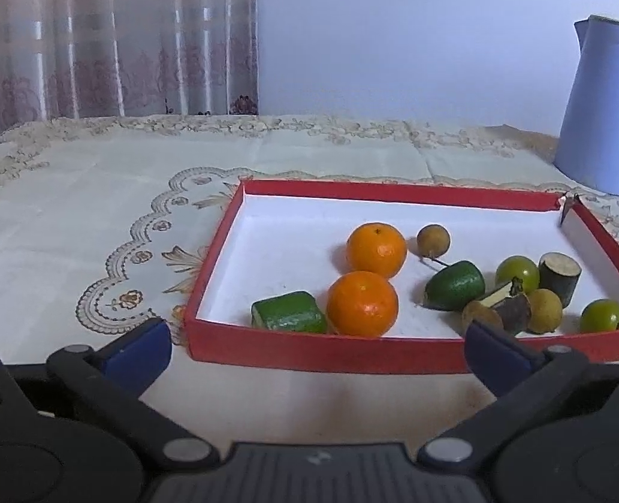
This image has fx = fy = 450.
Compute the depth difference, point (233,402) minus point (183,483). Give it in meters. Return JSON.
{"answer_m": 0.173}
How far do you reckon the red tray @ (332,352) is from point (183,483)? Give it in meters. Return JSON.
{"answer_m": 0.184}
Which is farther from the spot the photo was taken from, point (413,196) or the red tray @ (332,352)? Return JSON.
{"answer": "point (413,196)"}
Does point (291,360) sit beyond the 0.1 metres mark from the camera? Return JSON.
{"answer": true}
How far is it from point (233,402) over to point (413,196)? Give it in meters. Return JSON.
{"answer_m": 0.246}
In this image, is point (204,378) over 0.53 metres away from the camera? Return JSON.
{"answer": false}
